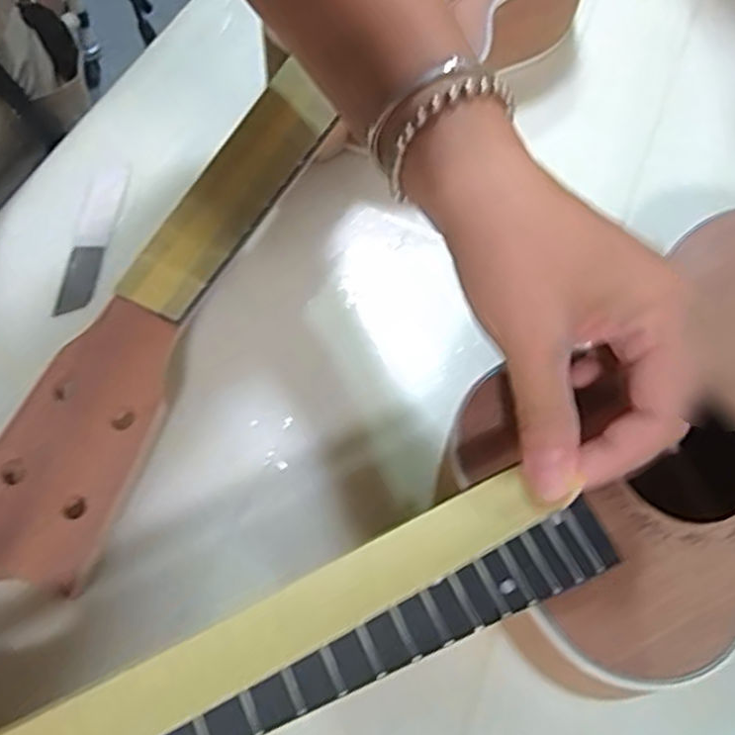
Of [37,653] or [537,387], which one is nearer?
[537,387]

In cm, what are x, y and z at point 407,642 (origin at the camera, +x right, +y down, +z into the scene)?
(1.3, 9.2, 26.0)

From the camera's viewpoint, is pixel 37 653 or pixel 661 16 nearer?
pixel 37 653

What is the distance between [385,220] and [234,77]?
0.14 metres

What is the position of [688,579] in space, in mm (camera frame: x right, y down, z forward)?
(114, 75, 276)

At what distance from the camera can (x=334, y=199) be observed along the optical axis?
430 millimetres

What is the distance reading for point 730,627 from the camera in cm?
27.1

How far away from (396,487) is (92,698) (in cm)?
16.3

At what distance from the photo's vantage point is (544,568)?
271 mm

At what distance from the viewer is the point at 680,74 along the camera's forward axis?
50.1cm

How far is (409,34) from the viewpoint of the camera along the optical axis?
0.870ft

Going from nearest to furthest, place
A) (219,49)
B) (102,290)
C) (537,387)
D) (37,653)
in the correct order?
1. (537,387)
2. (37,653)
3. (102,290)
4. (219,49)

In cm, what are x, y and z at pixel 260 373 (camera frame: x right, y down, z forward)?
(-5.3, 0.2, 36.9)

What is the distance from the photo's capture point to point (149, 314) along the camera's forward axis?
32.7 cm

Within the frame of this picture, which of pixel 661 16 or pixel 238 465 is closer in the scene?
pixel 238 465

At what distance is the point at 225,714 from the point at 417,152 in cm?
19.6

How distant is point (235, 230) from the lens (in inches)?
13.51

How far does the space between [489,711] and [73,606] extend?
174 mm

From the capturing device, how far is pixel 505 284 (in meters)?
0.23

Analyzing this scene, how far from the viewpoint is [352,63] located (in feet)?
0.90

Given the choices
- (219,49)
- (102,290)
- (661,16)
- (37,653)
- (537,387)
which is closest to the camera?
(537,387)

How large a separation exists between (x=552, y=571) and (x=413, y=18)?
0.20 metres

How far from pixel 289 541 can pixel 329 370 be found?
0.296ft
